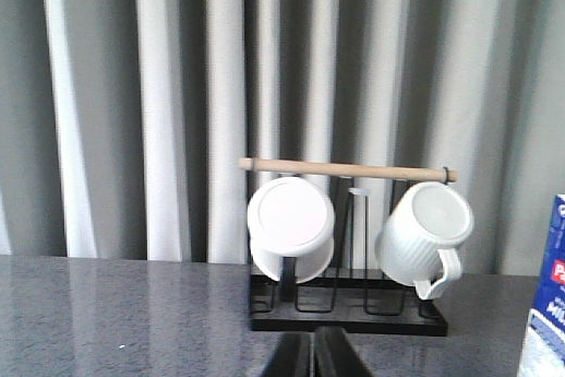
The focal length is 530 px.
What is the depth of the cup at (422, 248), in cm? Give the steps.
Physical span ≈ 11.6 cm
Edges: (400, 282), (459, 194)
Span in pixels = √((459 − 400)² + (282 − 194)²) = 106 px
Depth = focal length × physical span / span in pixels = 530 × 11.6 / 106 = 58.0 cm
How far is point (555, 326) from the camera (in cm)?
39.3
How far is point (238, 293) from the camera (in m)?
0.673
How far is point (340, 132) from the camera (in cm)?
72.1
